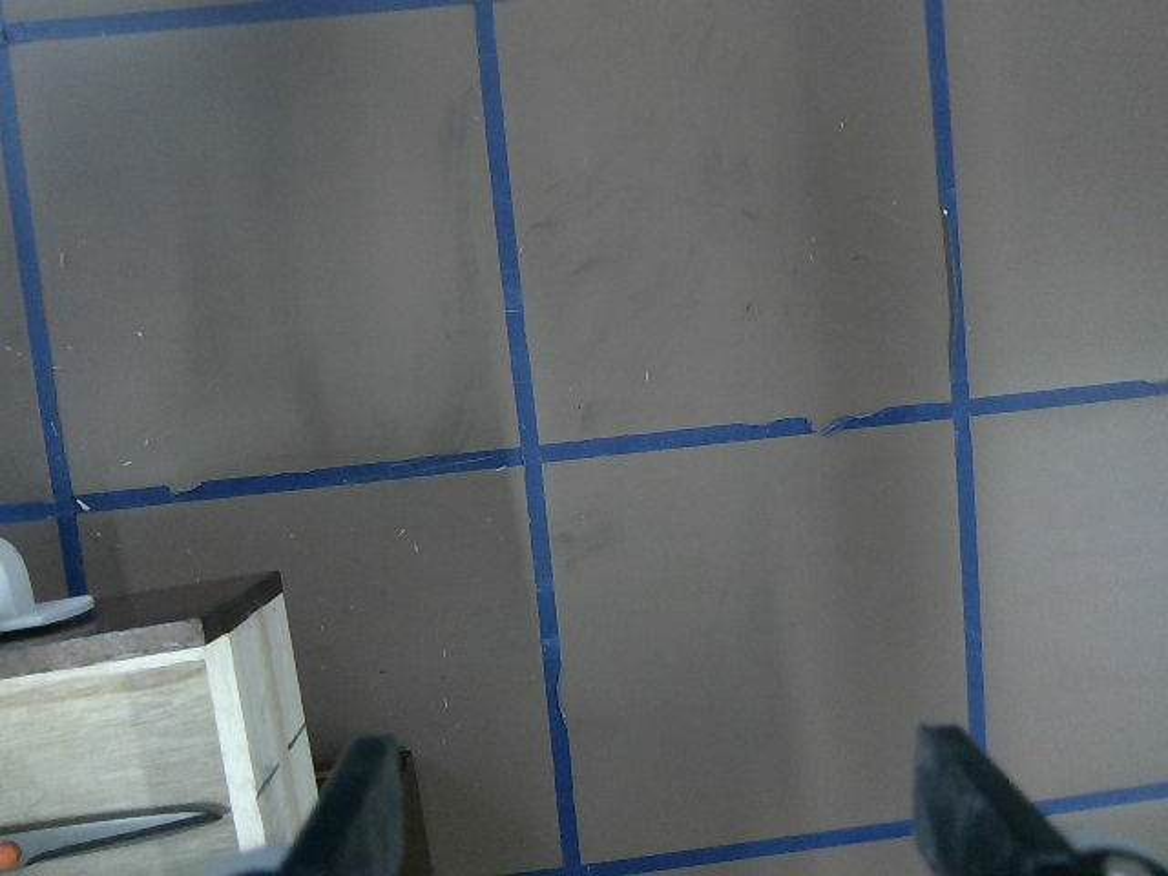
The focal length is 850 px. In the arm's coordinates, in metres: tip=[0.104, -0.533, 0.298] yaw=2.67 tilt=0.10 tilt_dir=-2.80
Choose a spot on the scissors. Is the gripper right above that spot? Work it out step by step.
Scissors: pixel (26, 844)
Spot straight below the gripper: (576, 531)
Error right in the image ~ -0.226 m
Error up in the image ~ -0.099 m
Image right, in the arm's axes = (cos(yaw), sin(yaw)) = (cos(2.67), sin(2.67)) = (-0.891, 0.454)
Image up, in the arm's axes = (-sin(yaw), cos(yaw)) = (-0.454, -0.891)
Move = error right * image right + error up * image up = -0.226 * (-0.891, 0.454) + (-0.099) * (-0.454, -0.891) = (0.246, -0.014) m
Goal = tip + move = (0.104, -0.533) + (0.246, -0.014) = (0.350, -0.547) m
Length of the move = sqrt(0.246**2 + (-0.014)**2) = 0.246 m
Lined up (within 0.02 m)? 0.246 >= 0.02, so no
